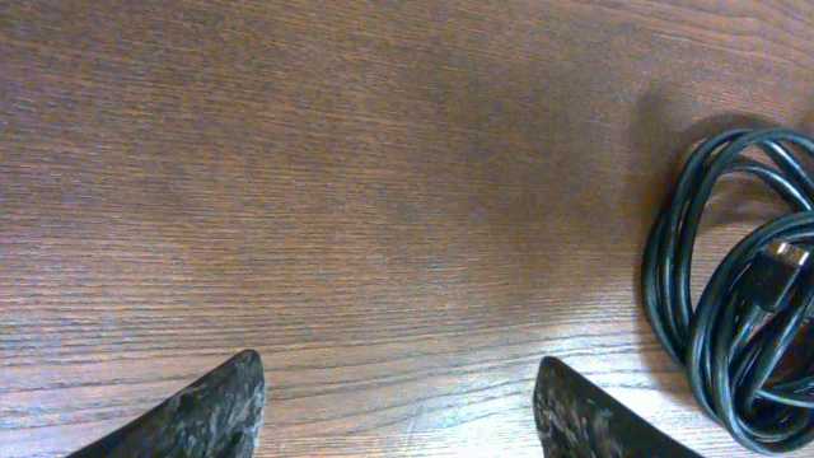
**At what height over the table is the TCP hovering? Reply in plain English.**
The tips are 2.3 inches up.

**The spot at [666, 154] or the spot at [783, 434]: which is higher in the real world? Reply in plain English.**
It's the spot at [783, 434].

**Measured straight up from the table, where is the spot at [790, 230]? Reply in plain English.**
It's 0.9 inches up.

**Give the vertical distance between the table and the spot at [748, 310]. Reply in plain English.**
It's 1.1 inches up.

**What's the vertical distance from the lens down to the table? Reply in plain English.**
The camera is at 5.9 inches.

